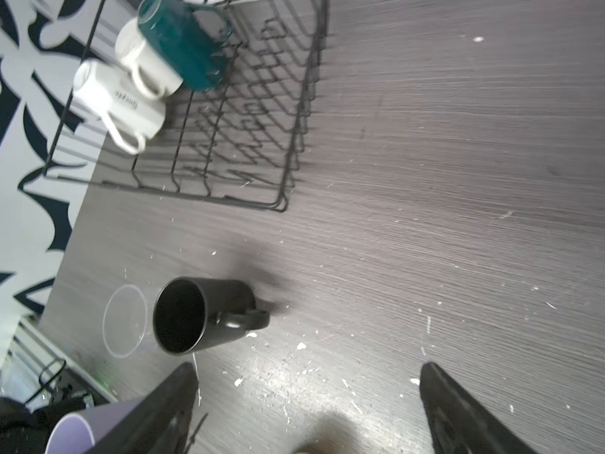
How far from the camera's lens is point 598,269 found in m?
0.224

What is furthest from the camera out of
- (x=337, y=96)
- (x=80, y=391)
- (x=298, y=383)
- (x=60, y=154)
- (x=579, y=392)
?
(x=60, y=154)

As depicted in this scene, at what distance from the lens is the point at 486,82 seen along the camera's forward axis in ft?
0.975

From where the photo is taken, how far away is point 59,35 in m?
0.545

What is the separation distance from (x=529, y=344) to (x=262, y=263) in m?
0.313

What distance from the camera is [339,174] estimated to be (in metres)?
0.350

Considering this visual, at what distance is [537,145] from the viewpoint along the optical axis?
263mm

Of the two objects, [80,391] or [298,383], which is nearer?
[298,383]

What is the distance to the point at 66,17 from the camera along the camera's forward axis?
548 millimetres

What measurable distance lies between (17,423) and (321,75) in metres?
0.626

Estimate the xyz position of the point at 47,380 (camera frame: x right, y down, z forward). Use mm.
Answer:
(-484, 273, 500)

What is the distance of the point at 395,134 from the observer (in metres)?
0.330

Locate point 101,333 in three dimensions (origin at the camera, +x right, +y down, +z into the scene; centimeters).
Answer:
(-36.7, 18.2, 47.9)

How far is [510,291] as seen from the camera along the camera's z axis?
24.8 centimetres

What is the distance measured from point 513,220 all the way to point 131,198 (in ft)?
2.060

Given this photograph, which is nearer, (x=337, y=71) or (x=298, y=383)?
(x=298, y=383)

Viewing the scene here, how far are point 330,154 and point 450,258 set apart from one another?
0.199 meters

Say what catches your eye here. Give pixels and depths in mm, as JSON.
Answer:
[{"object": "black mug", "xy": [197, 314], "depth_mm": 353}]
